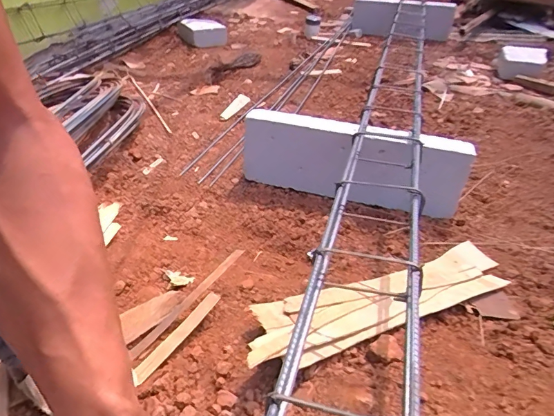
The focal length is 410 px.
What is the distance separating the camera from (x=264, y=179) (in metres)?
1.19

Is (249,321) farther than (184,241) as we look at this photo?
No

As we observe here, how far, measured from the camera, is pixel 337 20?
105.91 inches

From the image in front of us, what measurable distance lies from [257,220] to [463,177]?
0.53 metres

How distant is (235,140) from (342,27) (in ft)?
5.21

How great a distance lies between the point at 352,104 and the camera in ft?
5.53

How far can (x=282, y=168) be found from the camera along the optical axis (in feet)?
3.76

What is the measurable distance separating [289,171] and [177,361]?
64.3 cm

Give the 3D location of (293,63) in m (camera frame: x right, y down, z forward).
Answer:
(0.086, -0.731, 2.064)

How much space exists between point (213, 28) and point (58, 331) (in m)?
2.31

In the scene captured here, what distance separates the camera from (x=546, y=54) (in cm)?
179.8

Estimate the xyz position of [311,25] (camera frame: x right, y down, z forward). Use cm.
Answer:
(19.2, -100.1, 224.7)

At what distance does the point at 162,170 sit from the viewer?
4.049 ft

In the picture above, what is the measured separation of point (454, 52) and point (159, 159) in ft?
6.13

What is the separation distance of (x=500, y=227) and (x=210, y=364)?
2.725ft

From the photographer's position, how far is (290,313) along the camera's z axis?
63.6 centimetres

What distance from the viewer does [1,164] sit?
0.795 ft

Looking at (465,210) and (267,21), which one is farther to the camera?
(267,21)

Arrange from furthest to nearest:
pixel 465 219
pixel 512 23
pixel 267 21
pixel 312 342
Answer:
pixel 267 21, pixel 512 23, pixel 465 219, pixel 312 342

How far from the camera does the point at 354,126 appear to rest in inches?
41.15

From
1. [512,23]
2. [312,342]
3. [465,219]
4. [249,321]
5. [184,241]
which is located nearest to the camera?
[312,342]

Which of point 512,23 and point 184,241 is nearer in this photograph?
point 184,241

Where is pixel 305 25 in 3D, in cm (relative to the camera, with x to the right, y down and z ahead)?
(16.2, -103.0, 230.2)
